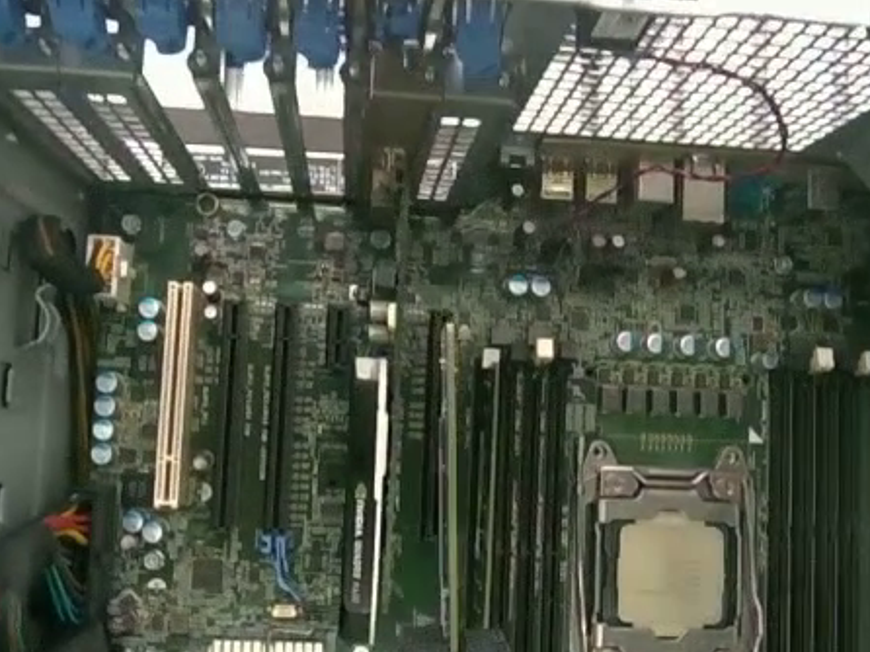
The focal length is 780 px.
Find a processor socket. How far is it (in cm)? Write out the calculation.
Position in the image: (668, 570)
Edges: (574, 565), (753, 572)
Size in pixels = √((753 - 574)² + (572 - 565)²) = 179 px
Actual size ≈ 7.4 cm
Distance from the camera = focal length · actual size / size in pixels = 780 · 7.4 / 179 = 32.2 cm
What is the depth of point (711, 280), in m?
0.323
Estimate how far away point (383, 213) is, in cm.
30.4
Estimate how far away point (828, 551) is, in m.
0.314
